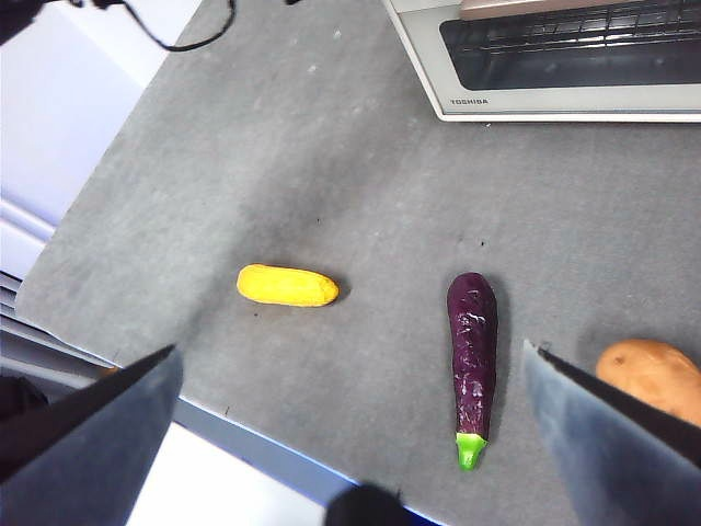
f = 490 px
Query: If this image were rotated 180 degrees, on which side of the yellow corn cob at 264,284 would the eggplant at 471,295 be, left or right?
Result: left
Query: If every pixel's y were replaced by height minus y, which side would the brownish-orange potato at 648,369 land on, left or right?
Result: right
Query: Sweeping across the picture rightward, which of the yellow corn cob at 264,284 or the eggplant at 471,295 gets touched first?
Result: the yellow corn cob
Query: If you pan a magnifier downward starting at the photo's top edge, which of the brownish-orange potato at 648,369 or the yellow corn cob at 264,284 does it pass over first?
Result: the yellow corn cob
Query: Using the usual image convention with the origin at the top-left corner, which has a greater row index: the yellow corn cob at 264,284 or the brownish-orange potato at 648,369?
Result: the brownish-orange potato
